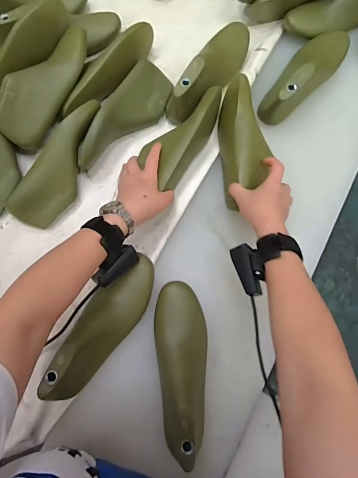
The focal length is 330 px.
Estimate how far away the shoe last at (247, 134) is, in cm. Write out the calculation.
Edges: (238, 73), (252, 189)
True size ≈ 19.7 cm
Size in the image = √((252 − 238)² + (189 − 73)²) = 117 px
Distance from the camera = focal length × true size ÷ size in the image = 330 × 19.7 ÷ 117 = 55.6 cm
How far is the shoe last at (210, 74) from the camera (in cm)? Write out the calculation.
Edges: (165, 114), (249, 31)
True size ≈ 21.1 cm
Size in the image = √((249 − 165)² + (114 − 31)²) = 118 px
Distance from the camera = focal length × true size ÷ size in the image = 330 × 21.1 ÷ 118 = 59.0 cm
